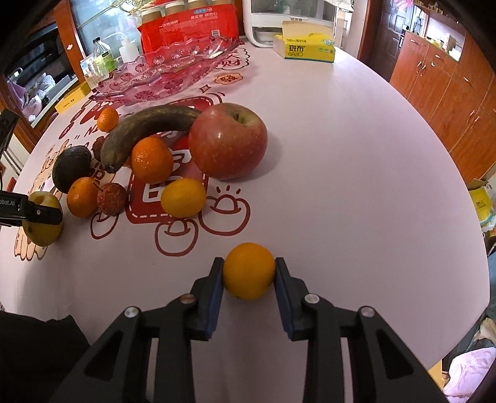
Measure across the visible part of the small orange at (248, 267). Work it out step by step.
Real span ≈ 3.6 cm
Opposite edges: (245, 300), (252, 242)
Span in pixels = √((252 − 245)² + (300 − 242)²) = 58 px
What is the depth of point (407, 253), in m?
0.13
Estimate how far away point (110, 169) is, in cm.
12.1
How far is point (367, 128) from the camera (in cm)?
20.6
